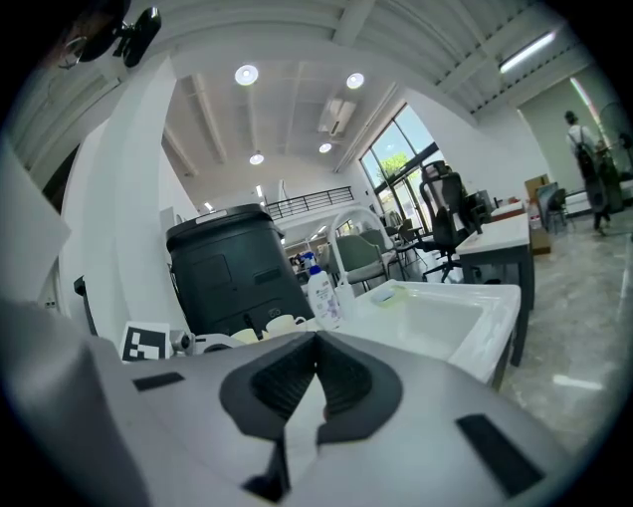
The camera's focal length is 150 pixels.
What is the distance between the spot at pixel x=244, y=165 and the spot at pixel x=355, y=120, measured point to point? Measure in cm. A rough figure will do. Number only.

429

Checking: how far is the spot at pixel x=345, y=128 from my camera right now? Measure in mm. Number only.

4608

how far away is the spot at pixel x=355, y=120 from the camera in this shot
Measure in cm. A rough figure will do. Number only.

405

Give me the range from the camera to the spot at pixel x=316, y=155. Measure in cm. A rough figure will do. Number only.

579

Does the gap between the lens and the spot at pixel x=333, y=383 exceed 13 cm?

no

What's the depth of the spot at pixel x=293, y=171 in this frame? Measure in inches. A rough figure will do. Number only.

217

